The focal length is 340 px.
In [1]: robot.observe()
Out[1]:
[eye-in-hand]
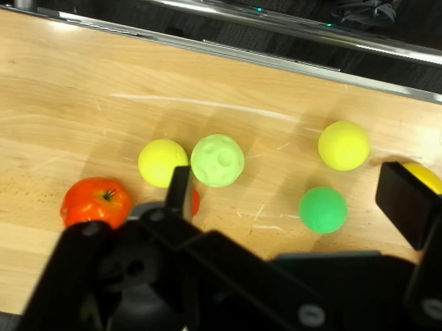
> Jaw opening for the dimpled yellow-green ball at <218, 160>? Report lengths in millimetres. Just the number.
64
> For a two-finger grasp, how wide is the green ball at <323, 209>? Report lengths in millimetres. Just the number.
59
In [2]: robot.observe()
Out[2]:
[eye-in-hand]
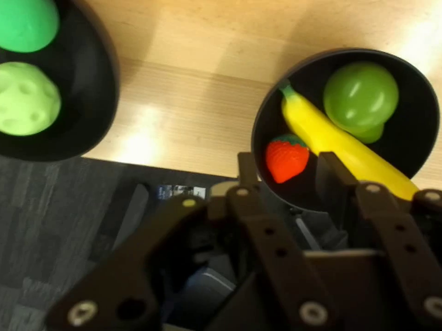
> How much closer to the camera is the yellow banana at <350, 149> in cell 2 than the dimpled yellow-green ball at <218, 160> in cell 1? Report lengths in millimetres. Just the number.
77
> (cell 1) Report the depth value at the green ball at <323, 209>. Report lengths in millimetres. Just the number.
413
